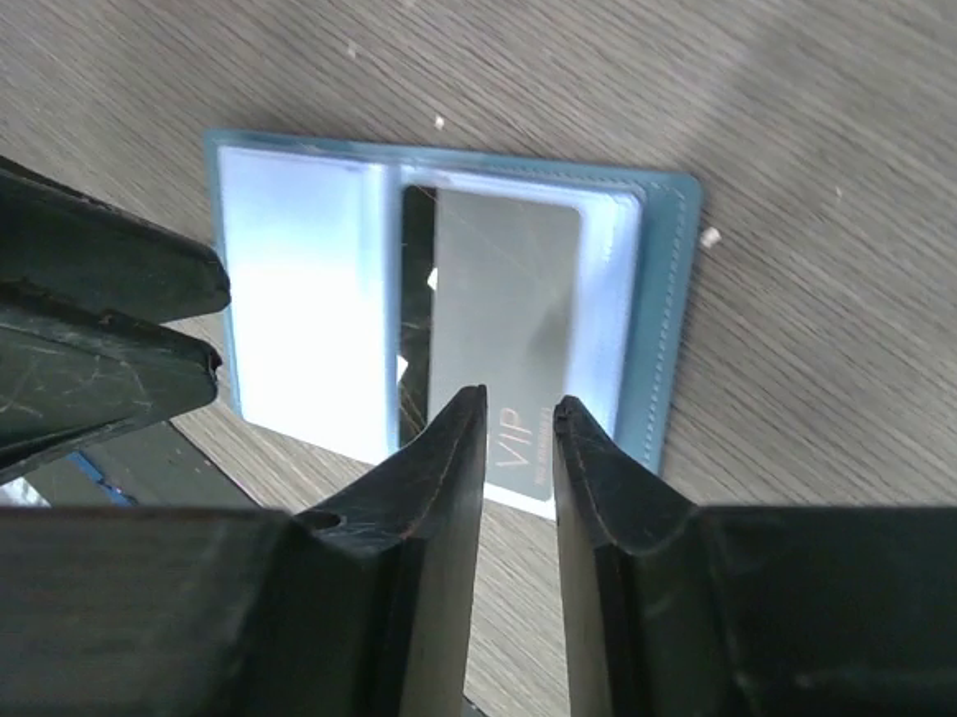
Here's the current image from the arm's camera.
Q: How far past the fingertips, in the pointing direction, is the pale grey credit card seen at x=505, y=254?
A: Around 43 millimeters.
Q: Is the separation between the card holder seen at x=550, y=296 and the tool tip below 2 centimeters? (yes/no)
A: No.
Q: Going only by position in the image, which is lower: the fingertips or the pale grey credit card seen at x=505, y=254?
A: The fingertips.
